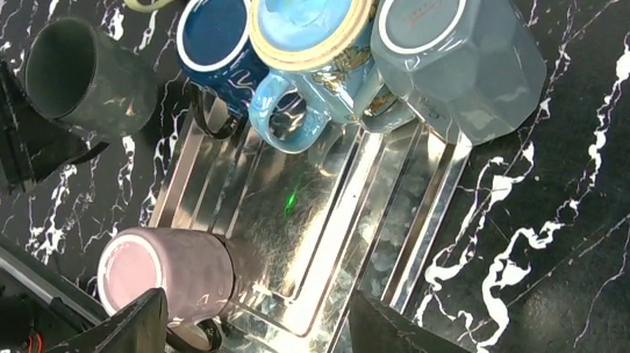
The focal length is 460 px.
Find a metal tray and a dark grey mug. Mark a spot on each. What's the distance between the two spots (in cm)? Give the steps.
Metal tray: pixel (319, 223), depth ≈ 38.6 cm
Dark grey mug: pixel (107, 101), depth ≈ 38.8 cm
Gap in the image plane ≈ 20.8 cm
Depth gap = 38.8 − 38.6 = 0.2 cm
Distance = √(gap in the image plane² + depth gap²) = √(20.8² + 0.2²) = 20.8 cm
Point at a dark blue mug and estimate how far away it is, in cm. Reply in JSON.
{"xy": [220, 63], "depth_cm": 33.8}
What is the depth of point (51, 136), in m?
0.38
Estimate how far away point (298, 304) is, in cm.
39.0
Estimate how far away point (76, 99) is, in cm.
40.7
